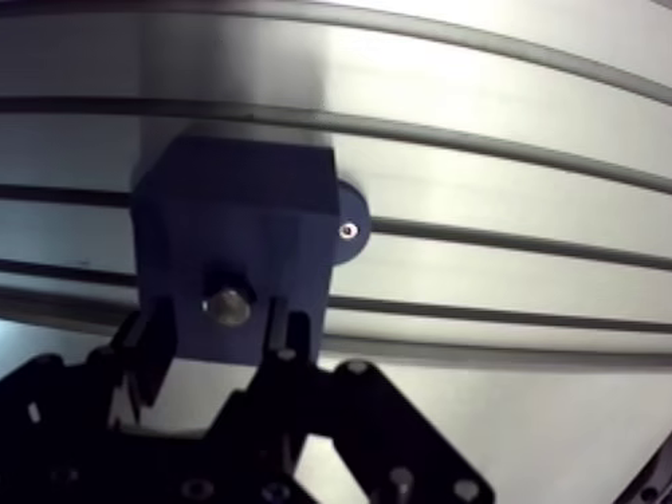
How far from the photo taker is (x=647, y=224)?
0.860 feet

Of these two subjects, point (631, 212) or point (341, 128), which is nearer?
point (341, 128)

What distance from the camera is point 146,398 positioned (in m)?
0.137

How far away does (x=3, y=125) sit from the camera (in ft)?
0.714

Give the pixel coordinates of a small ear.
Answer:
(348, 231)

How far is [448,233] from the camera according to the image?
10.51 inches

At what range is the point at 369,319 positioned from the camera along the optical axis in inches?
11.37

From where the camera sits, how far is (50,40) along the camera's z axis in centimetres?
19.9

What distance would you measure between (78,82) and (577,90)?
239 mm

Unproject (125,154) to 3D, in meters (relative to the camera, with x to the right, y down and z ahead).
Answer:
(-0.102, -0.048, 0.232)

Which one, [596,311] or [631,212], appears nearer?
[631,212]

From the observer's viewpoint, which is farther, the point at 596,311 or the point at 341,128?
the point at 596,311

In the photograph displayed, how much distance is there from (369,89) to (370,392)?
0.149 metres

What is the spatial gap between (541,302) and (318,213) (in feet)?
0.588

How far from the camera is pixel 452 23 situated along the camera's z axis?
21.0 cm

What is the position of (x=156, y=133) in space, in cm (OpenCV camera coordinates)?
(-8.4, -5.6, 22.7)

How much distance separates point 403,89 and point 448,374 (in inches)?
6.66

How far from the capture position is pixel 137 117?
0.223 metres
